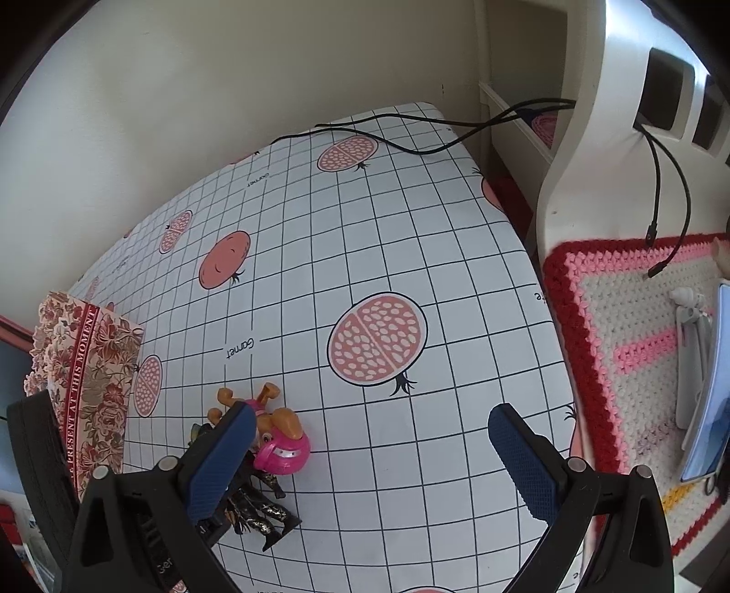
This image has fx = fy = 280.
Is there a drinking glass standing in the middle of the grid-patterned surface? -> No, there is no drinking glass standing in the middle of the surface.
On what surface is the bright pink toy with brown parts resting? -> The toy is resting on a white surface with a grid pattern and pink fruit illustrations.
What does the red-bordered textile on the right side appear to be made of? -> Crocheted or knitted yarn
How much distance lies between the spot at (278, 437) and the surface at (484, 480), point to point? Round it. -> 0.13 m
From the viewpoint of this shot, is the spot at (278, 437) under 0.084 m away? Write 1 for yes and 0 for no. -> 0
